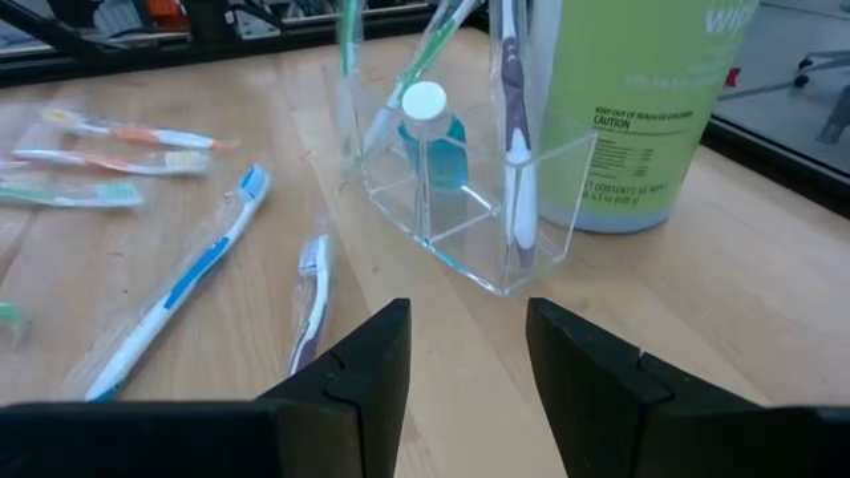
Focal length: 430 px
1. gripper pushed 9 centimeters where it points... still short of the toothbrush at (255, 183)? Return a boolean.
true
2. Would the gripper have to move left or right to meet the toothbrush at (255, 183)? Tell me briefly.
I'd say left.
